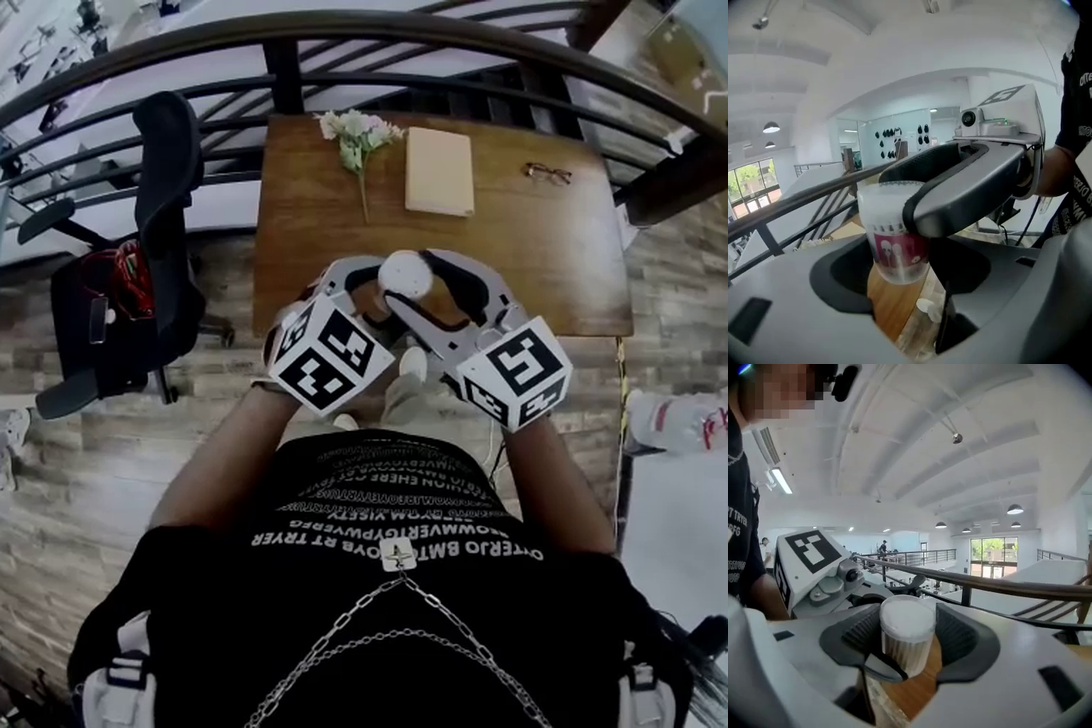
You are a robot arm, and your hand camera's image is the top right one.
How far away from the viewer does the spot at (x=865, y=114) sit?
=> It's about 3.52 m away.
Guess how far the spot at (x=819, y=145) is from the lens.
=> I'd estimate 2.62 m.
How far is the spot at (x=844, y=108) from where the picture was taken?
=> Somewhere near 1.79 m.
